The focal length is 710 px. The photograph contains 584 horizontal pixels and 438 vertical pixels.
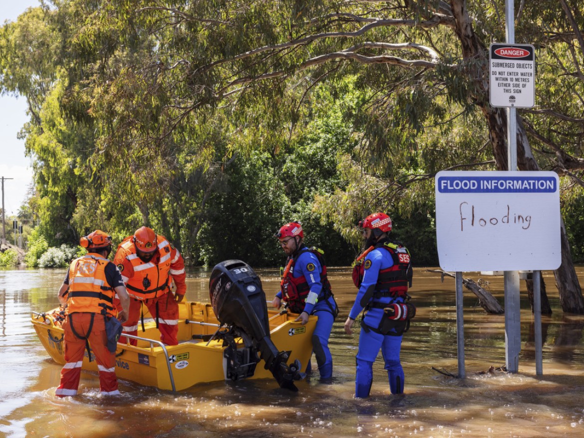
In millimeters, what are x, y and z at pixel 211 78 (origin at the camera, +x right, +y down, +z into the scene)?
(-1504, -2628, 13383)

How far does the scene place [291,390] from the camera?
7813 mm

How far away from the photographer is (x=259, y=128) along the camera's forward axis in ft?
55.8

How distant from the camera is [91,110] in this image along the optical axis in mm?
13927

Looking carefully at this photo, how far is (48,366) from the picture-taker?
993 centimetres

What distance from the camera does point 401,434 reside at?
6.00 metres

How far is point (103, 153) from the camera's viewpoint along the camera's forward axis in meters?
14.0

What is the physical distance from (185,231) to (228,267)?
1442 inches

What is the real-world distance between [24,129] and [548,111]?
38.2 meters

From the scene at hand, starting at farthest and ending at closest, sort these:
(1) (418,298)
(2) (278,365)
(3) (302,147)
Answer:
(3) (302,147), (1) (418,298), (2) (278,365)

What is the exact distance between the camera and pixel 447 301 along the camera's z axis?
1909 centimetres

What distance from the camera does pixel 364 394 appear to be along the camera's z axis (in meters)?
7.26

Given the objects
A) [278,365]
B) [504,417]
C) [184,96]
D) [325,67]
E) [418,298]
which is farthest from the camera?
[418,298]

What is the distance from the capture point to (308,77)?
55.2 ft

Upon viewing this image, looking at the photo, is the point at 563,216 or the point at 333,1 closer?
the point at 333,1

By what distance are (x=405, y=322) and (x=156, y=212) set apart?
114ft

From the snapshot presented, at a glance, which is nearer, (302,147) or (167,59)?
(167,59)

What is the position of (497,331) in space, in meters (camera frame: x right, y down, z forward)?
(3.71, 2.02, 12.86)

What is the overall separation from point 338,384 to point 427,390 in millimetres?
1060

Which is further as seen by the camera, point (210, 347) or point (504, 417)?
point (210, 347)

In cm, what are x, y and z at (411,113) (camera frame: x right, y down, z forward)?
(197, -175, 1180)

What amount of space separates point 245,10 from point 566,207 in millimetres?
12884

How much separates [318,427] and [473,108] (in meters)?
7.36
